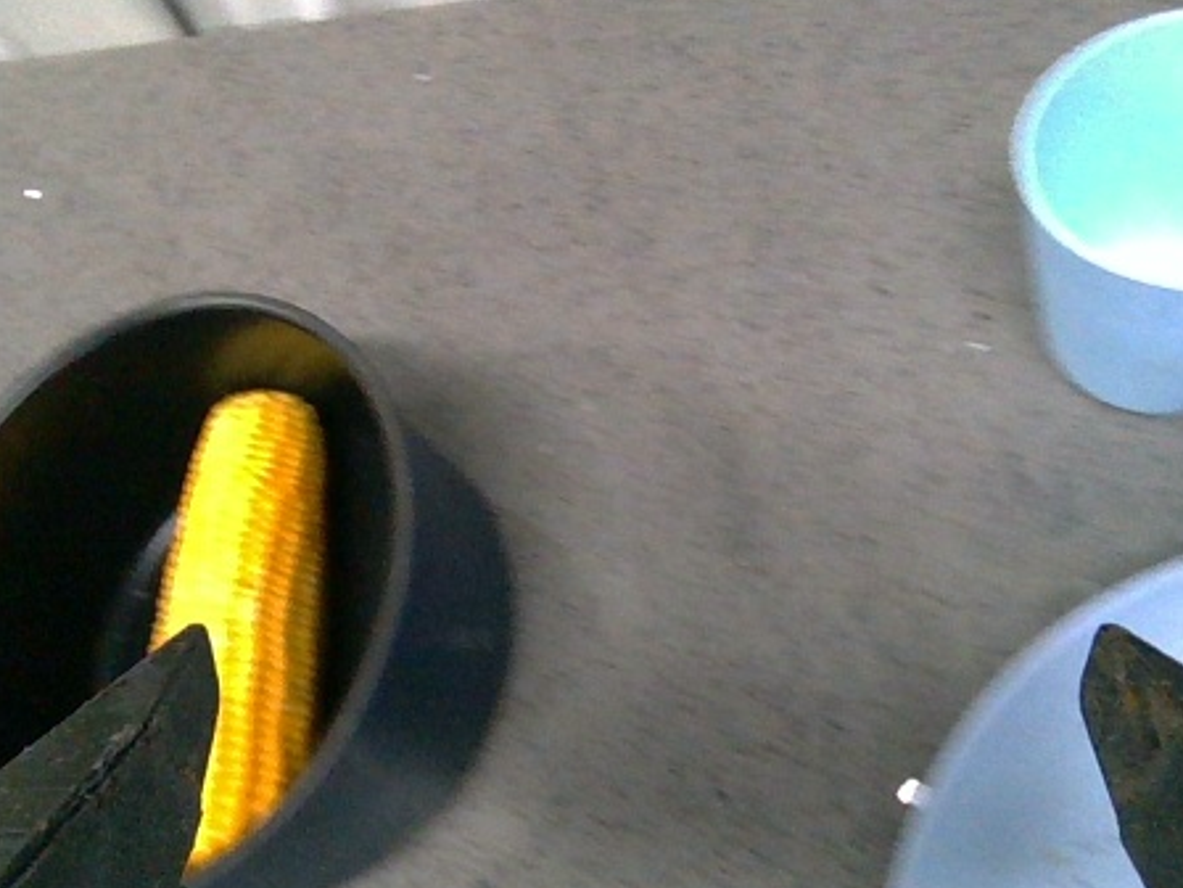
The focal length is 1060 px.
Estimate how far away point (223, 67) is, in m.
0.511
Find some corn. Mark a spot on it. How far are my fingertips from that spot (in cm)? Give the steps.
Where the fingertips would meet: pixel (622, 653), depth ≈ 10.0 cm
Corn: pixel (241, 577), depth ≈ 31.5 cm
Forward = object depth − fingertip depth = 31.5 − 10.0 = 21.5 cm
Right of the fingertips ≈ -9.7 cm
Down from the fingertips ≈ 2.6 cm
Distance = √(forward² + right² + down²) = √(21.5² + (-9.7)² + 2.6²) = 23.7 cm
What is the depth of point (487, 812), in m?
0.307
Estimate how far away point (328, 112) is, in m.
0.468
